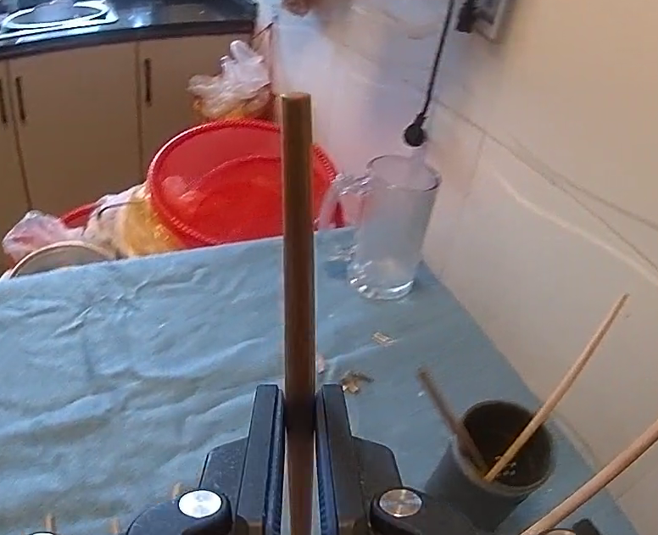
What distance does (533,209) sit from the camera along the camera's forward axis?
630 millimetres

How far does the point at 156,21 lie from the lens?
50.23 inches

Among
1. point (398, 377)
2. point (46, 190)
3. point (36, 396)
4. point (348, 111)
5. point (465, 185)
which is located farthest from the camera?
point (46, 190)

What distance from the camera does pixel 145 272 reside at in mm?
583

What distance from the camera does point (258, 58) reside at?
1208 mm

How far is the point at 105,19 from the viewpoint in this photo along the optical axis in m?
1.277

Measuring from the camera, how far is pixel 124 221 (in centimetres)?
87.9

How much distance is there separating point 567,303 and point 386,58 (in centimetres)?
51.5

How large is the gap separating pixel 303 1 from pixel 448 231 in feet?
1.953

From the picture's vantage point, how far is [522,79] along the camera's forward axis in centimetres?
59.6

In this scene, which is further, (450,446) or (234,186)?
(234,186)

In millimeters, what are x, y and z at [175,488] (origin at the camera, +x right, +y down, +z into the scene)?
(-123, 179, 382)

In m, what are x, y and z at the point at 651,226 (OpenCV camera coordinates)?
(0.341, -0.042, 0.473)

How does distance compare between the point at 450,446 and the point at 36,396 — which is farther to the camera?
the point at 36,396

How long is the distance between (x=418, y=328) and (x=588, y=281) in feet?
0.705

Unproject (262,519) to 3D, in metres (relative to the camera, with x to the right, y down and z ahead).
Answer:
(-0.010, 0.040, 0.075)

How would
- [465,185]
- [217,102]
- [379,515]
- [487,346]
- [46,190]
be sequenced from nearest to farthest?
1. [379,515]
2. [487,346]
3. [465,185]
4. [217,102]
5. [46,190]

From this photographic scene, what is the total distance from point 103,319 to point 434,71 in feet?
1.848

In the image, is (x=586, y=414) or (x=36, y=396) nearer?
(x=36, y=396)

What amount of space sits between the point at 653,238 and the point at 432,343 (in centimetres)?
27.0

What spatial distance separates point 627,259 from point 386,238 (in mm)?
275

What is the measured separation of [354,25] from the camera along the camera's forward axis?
91.6 centimetres

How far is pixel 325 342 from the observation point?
541mm
